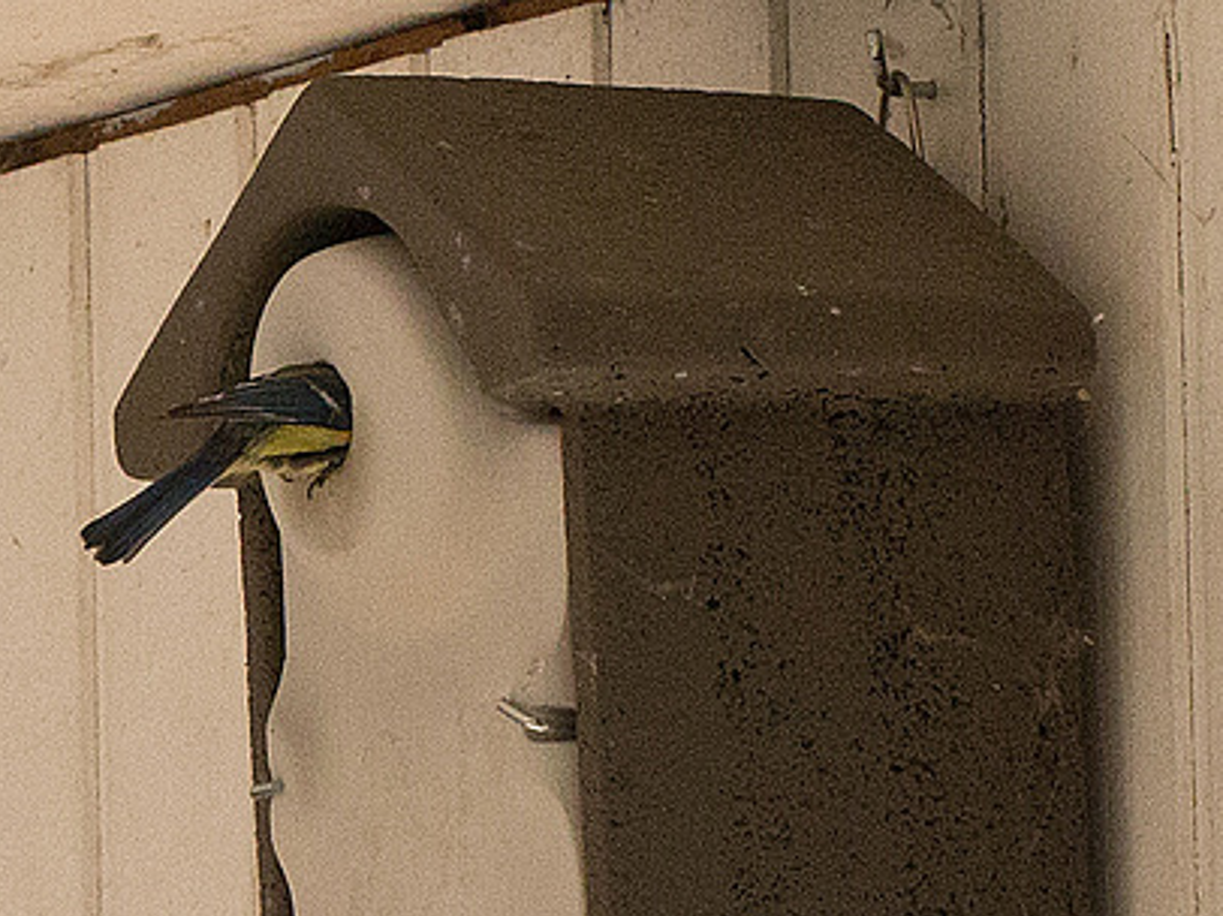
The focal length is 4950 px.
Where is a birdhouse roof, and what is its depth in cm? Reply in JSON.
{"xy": [631, 248], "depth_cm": 163.4}
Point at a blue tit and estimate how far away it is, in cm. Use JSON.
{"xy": [239, 450], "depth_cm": 167.9}
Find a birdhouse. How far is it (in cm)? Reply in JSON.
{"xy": [658, 667], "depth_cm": 163.0}
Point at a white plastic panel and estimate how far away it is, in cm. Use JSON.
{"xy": [423, 715], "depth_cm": 168.1}
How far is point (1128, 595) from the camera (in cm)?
173.8
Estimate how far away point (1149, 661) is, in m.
1.73
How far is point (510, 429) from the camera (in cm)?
165.0
